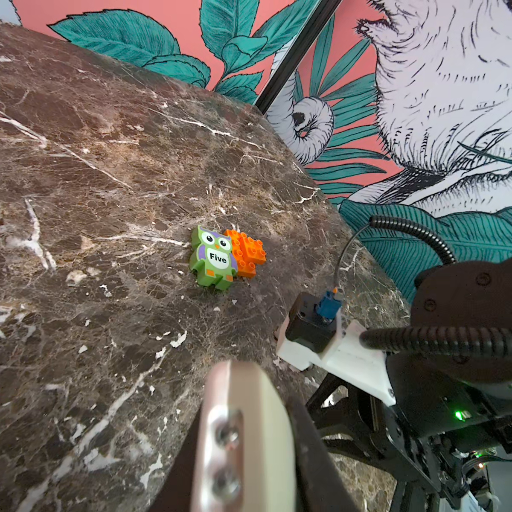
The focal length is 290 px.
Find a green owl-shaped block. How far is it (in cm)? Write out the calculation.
Position in the image: (212, 263)
Edge pixels: (190, 256), (234, 259)
Apparent size = sqrt((234 - 190)^2 + (259 - 256)^2) = 44 px
True size: about 5.4 cm
Depth = focal length * true size / apparent size = 290 * 5.4 / 44 = 35.6 cm
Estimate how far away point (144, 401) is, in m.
0.22
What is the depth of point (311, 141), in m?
0.81
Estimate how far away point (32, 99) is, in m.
0.33
